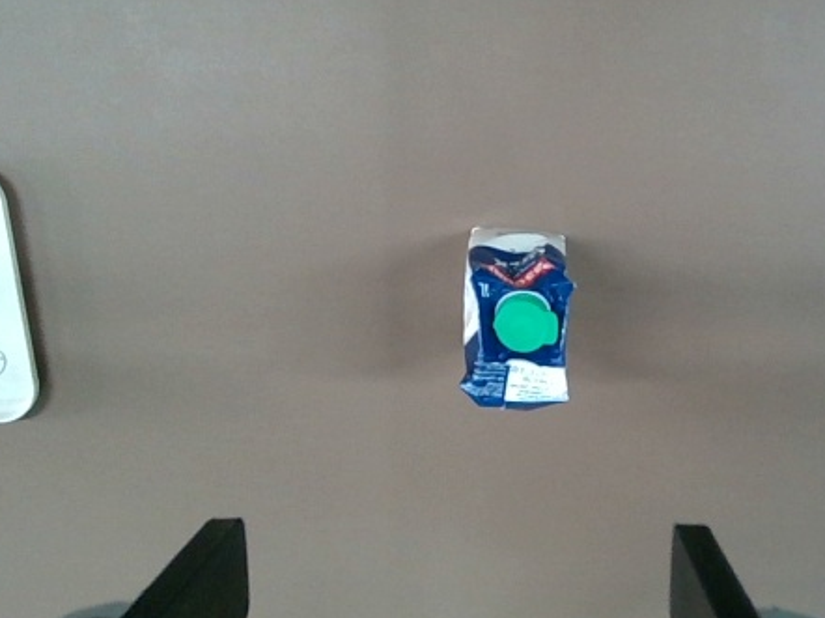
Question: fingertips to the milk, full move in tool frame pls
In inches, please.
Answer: Right 0.5 inches; up 0.4 inches; forward 9.4 inches

